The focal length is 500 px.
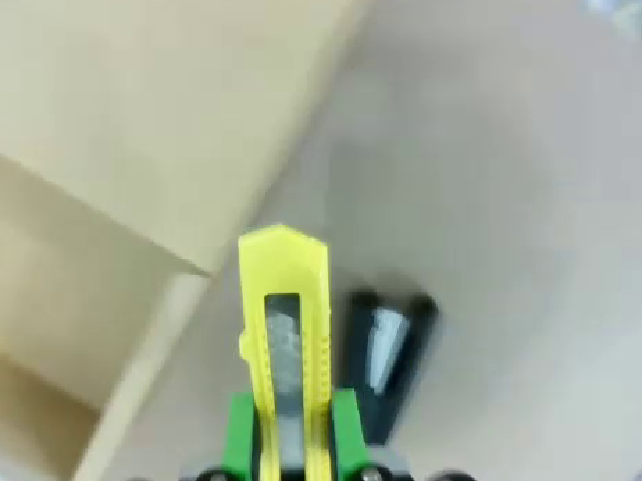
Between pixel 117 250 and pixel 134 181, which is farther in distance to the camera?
pixel 117 250

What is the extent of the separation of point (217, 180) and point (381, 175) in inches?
4.87

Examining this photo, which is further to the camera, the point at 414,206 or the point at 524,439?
the point at 524,439

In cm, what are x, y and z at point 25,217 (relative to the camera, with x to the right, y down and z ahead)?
(-20.0, -1.9, 30.3)

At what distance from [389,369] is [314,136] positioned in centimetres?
15.8

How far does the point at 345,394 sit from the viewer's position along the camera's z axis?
137mm

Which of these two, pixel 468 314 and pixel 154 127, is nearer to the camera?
pixel 154 127

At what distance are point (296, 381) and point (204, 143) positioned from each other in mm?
131

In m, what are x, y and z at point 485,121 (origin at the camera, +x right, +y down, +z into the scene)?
(0.106, -0.077, 0.309)

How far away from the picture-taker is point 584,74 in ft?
0.992

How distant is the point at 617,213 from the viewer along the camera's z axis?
0.331m

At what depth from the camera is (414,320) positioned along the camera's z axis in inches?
12.56

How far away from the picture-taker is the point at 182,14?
0.207 meters

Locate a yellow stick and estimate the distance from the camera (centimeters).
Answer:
(285,313), 12.3 centimeters

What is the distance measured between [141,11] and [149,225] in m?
0.101

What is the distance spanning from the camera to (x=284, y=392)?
12.9 cm

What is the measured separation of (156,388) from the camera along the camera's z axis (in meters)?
0.345

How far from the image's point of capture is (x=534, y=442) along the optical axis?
385 millimetres
